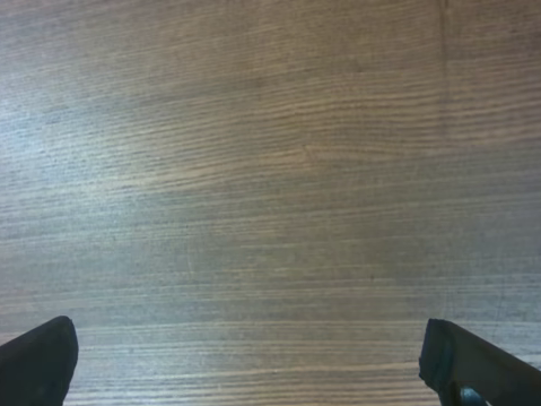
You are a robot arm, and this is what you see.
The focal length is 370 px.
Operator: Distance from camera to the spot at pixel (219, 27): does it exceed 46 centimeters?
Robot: No
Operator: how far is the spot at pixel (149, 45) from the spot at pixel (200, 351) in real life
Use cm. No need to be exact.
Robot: Roughly 19 centimeters.
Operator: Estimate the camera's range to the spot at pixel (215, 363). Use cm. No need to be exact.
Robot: Its depth is about 23 centimeters.
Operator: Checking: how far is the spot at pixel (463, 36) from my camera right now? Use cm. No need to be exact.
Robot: It's roughly 19 centimeters from the lens.
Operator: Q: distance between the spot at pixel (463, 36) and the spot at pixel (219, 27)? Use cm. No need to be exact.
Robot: Somewhere around 13 centimeters.
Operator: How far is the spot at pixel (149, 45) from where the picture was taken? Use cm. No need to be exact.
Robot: Looks like 21 centimeters.
